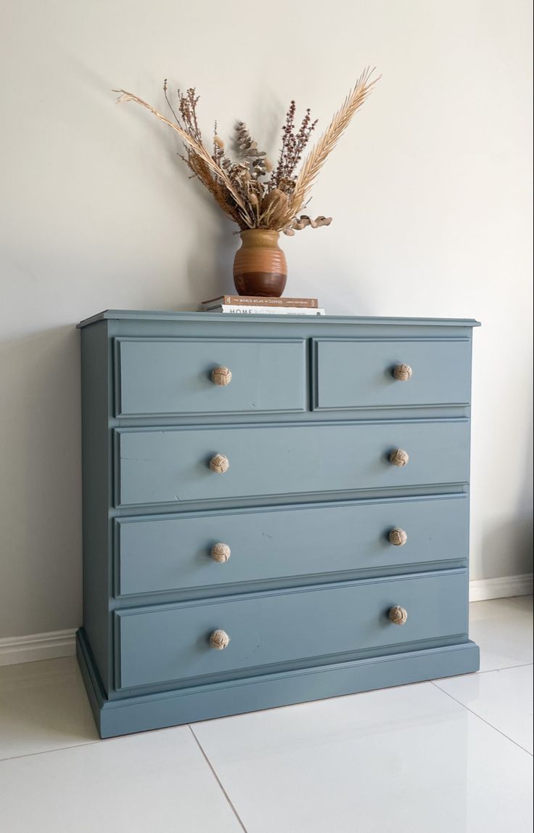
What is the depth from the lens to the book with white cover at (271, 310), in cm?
172.0
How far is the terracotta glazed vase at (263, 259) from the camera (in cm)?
185.9
